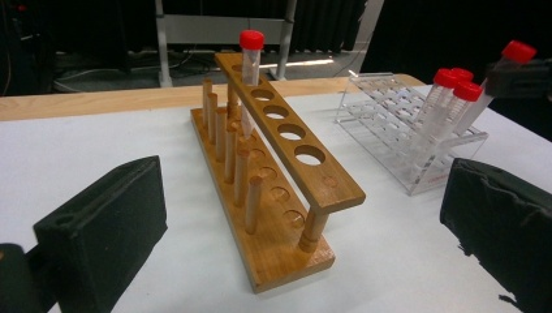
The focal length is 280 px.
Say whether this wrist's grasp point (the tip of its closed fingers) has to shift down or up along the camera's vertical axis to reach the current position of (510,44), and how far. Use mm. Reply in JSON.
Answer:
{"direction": "up", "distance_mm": 105}

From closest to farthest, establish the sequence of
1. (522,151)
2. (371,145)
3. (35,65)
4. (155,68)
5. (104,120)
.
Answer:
(104,120), (371,145), (522,151), (35,65), (155,68)

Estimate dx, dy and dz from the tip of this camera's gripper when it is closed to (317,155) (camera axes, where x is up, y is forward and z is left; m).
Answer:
(0.008, 0.100, -0.021)

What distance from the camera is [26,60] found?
1.141 metres

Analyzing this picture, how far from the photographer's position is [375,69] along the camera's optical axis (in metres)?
1.552

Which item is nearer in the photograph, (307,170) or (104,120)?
(307,170)

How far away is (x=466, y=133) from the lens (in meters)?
0.311

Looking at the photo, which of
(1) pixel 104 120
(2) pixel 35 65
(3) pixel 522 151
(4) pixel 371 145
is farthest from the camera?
(2) pixel 35 65

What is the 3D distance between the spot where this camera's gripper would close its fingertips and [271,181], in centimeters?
16.6

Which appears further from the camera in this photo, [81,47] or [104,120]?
[81,47]

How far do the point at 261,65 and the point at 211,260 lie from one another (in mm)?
2049

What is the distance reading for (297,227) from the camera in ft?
0.788

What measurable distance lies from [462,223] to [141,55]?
88.47 inches

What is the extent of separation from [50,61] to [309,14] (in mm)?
1758

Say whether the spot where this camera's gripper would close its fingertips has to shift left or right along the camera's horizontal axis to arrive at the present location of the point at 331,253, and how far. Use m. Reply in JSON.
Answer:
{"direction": "right", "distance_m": 0.034}

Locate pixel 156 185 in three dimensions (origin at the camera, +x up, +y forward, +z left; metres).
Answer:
(-0.008, 0.082, 0.035)

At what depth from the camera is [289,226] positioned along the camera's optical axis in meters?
0.240

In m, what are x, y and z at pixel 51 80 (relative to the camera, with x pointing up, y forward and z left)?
(0.389, 1.416, 1.135)

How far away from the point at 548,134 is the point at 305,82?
0.837m

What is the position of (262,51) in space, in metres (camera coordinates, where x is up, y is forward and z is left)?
(0.854, 2.285, 0.111)

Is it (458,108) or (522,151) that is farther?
(522,151)

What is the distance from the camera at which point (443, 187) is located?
1.110 ft

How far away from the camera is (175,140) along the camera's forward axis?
0.329 meters

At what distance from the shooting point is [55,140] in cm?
29.8

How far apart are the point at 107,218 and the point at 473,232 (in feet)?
0.300

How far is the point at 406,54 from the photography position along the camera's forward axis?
143.5cm

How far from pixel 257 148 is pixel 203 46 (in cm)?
203.1
